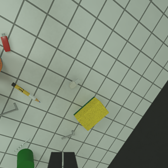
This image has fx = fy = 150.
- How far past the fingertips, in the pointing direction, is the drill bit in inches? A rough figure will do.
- That'd be 12 in.
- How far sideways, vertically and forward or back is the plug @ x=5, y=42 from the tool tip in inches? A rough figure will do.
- Head 5 in to the left, 4 in up and 10 in forward.
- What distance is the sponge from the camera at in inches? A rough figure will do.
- It's roughly 17 in from the lens.
